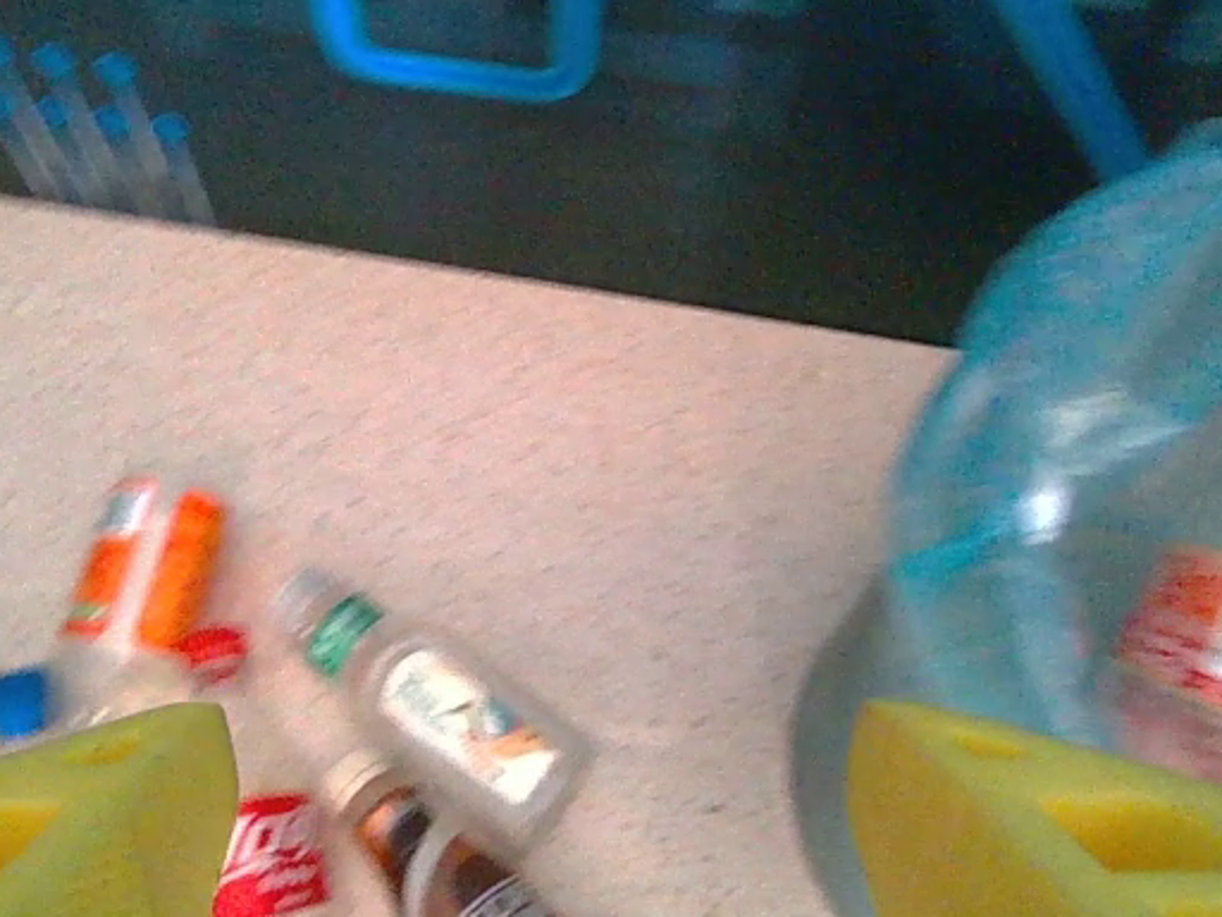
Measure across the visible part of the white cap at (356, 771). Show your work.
Real size ≈ 2.8 cm
Edges: (326, 798), (377, 754)
Size in pixels = √((377 - 326)² + (798 - 754)²) = 67 px
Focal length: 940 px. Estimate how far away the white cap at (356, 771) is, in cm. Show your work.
Depth = focal length × real size / size in pixels = 940 × 2.8 / 67 = 39.3 cm
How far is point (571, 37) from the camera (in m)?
0.432
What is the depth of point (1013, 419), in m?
0.210
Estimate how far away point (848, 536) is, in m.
0.499
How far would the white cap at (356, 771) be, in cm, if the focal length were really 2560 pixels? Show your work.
Depth = focal length × real size / size in pixels = 2560 × 2.8 / 67 = 107.0 cm
